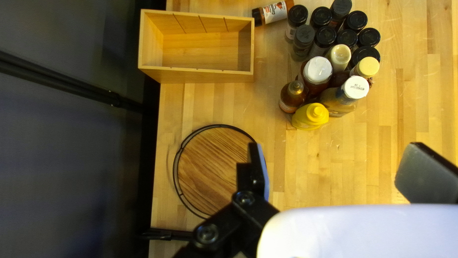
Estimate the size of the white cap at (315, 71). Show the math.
Physical span ≈ 5.8 cm
Edge pixels: (309, 81), (326, 58)
Apparent span = √((326 − 309)² + (81 − 58)²) = 29 px
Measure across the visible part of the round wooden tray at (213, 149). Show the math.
Physical span ≈ 24.0 cm
Edge pixels: (190, 210), (224, 124)
Apparent span = √((224 − 190)² + (210 − 124)²) = 92 px
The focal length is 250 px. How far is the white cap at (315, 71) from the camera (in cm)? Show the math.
Distance = focal length × physical span ÷ apparent span = 250 × 5.8 ÷ 29 = 50.0 cm
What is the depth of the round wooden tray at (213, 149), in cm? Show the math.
Distance = focal length × physical span ÷ apparent span = 250 × 24.0 ÷ 92 = 65.2 cm
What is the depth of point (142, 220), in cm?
89.7
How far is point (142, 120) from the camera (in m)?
0.92
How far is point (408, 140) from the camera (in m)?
0.61
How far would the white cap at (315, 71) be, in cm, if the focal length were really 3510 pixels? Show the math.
Distance = focal length × physical span ÷ apparent span = 3510 × 5.8 ÷ 29 = 702.0 cm
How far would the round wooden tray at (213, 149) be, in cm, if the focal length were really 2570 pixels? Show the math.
Distance = focal length × physical span ÷ apparent span = 2570 × 24.0 ÷ 92 = 670.4 cm
